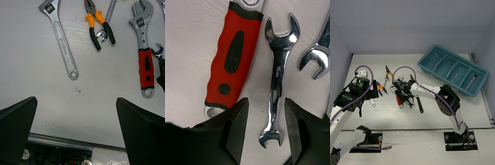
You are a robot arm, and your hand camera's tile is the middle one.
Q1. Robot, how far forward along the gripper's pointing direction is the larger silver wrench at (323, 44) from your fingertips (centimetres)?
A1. About 3.2 cm

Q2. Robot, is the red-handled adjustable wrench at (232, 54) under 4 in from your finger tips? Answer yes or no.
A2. Yes

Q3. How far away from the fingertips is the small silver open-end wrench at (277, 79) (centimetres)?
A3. About 2.7 cm

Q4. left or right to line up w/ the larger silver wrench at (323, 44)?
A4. Right

